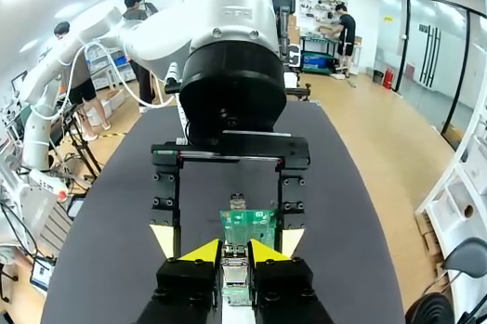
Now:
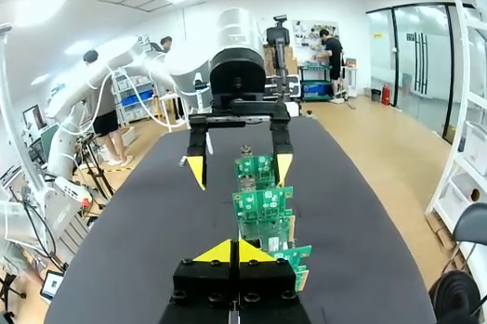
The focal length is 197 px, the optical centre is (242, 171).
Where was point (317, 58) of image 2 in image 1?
[321, 30]
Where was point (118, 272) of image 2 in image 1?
[98, 296]
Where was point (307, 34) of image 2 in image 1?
[313, 5]
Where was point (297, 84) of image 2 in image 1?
[298, 53]
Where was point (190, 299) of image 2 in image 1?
on the gripper
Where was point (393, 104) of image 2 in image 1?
[395, 89]
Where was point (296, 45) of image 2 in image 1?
[300, 15]
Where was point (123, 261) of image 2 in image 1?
[101, 283]
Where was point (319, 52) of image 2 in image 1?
[323, 24]
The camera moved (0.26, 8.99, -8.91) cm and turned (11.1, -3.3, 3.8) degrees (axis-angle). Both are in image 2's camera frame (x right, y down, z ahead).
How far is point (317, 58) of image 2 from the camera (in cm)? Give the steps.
In image 1: (321, 30)
Lens distortion: too large to triangulate
Depth by eye: about 331.6 cm
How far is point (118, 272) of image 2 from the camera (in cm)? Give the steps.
In image 1: (98, 296)
Lens distortion: too large to triangulate
Depth by eye: about 27.6 cm
